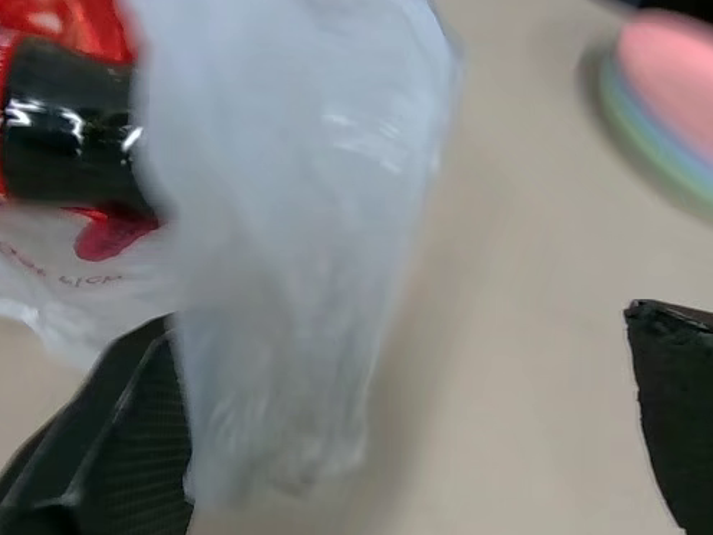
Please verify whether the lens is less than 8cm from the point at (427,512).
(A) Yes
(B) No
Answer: B
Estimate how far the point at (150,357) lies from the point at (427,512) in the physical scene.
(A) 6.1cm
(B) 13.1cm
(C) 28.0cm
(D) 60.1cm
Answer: B
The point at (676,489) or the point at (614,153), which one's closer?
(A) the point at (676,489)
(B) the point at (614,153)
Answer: A
